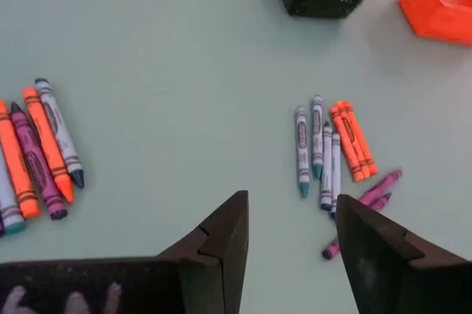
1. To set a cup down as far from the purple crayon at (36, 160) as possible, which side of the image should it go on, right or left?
right
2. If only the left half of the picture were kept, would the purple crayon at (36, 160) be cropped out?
no
